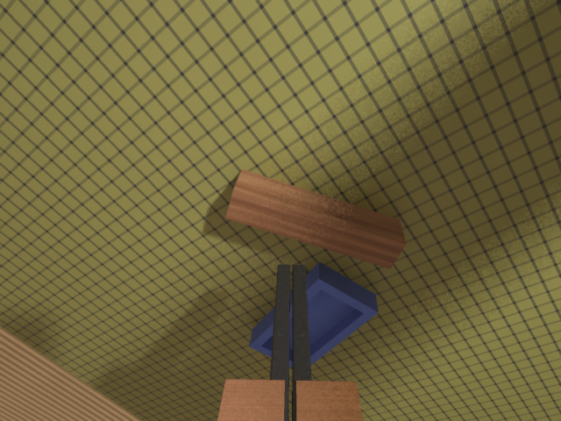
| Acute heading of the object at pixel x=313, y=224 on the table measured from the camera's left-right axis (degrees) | 17 |
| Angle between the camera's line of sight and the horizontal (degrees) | 56 |
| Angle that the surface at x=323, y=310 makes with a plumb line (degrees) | 90 |
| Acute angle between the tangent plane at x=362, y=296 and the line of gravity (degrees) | 0 |
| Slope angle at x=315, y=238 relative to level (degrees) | 0 |
